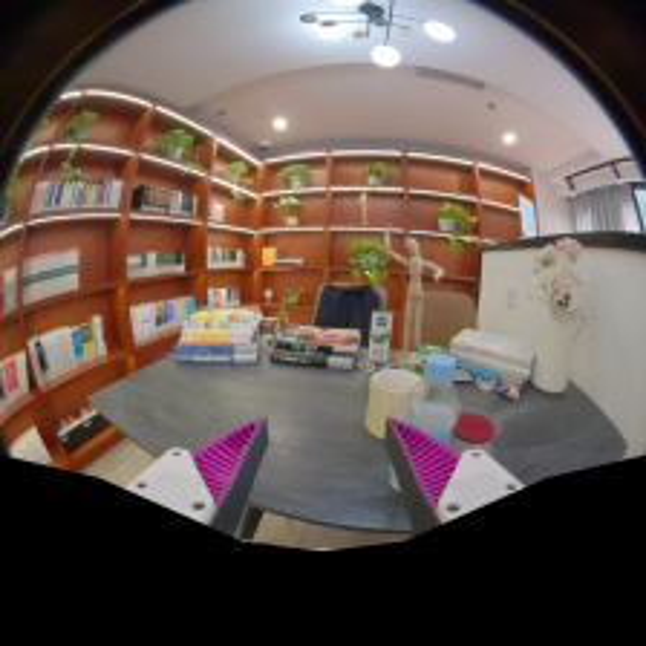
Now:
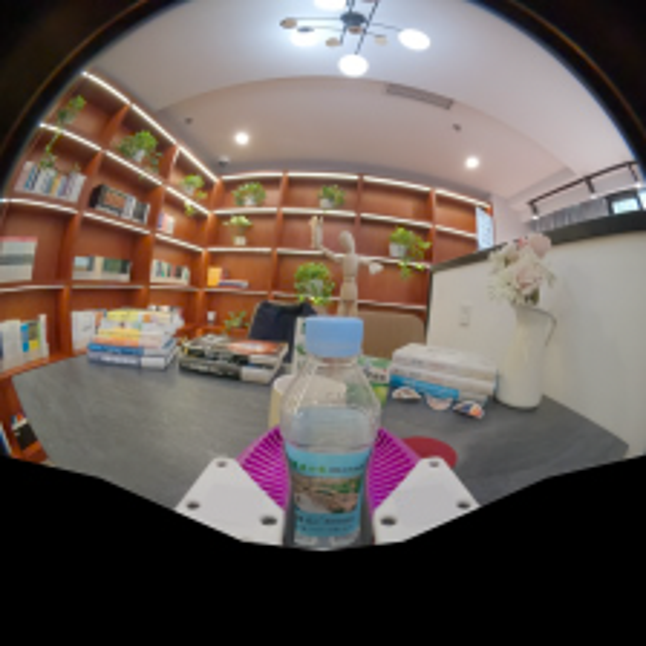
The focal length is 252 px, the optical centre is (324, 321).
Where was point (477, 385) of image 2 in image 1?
[516, 371]
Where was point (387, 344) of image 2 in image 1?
[444, 323]
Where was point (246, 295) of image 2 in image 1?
[302, 272]
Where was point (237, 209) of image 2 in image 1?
[285, 190]
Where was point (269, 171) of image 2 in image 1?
[313, 152]
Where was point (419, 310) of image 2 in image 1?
[470, 282]
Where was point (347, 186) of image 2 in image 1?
[392, 162]
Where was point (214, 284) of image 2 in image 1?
[270, 263]
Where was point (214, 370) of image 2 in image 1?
[304, 360]
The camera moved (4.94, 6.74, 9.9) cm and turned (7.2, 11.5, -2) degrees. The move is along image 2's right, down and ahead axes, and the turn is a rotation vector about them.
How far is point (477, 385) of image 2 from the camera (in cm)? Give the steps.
Same point in image 1: (516, 371)
Lens distortion: too large to triangulate
Depth by eye: about 41.4 cm
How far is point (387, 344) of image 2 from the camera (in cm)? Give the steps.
Same point in image 1: (444, 323)
Lens distortion: too large to triangulate
Depth by eye: about 111.9 cm
